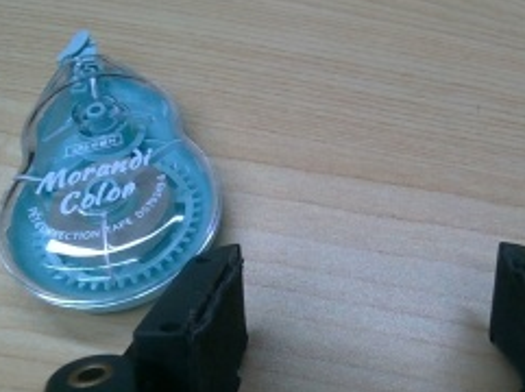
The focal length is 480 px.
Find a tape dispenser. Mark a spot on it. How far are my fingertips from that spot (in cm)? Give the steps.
Where the fingertips would meet: at (365, 271), depth ~ 11.2 cm
Tape dispenser: at (107, 197), depth ~ 10.9 cm
Ahead = object depth - fingertip depth = 10.9 - 11.2 = -0.3 cm
Right of the fingertips ~ -6.0 cm
Down from the fingertips ~ -1.7 cm
Distance = sqrt(ahead**2 + right**2 + down**2) = sqrt((-0.3)**2 + (-6.0)**2 + (-1.7)**2) = 6.2 cm
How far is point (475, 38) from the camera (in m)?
0.17
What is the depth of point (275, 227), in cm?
12.5
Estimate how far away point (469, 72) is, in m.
0.16
